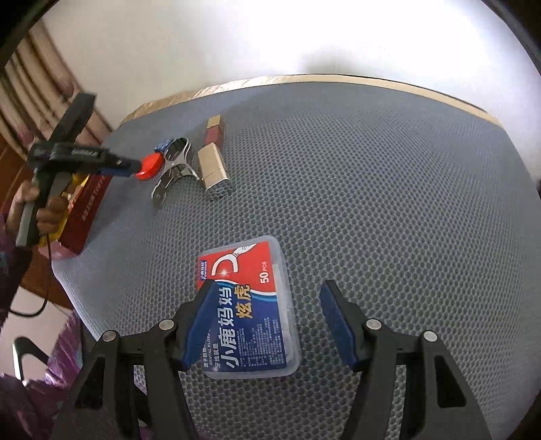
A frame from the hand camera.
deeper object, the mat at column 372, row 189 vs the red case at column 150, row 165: the red case
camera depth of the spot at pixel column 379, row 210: 164mm
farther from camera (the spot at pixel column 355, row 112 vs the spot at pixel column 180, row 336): the spot at pixel column 355, row 112
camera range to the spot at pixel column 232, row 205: 203mm
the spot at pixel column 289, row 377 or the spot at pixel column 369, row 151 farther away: the spot at pixel column 369, row 151
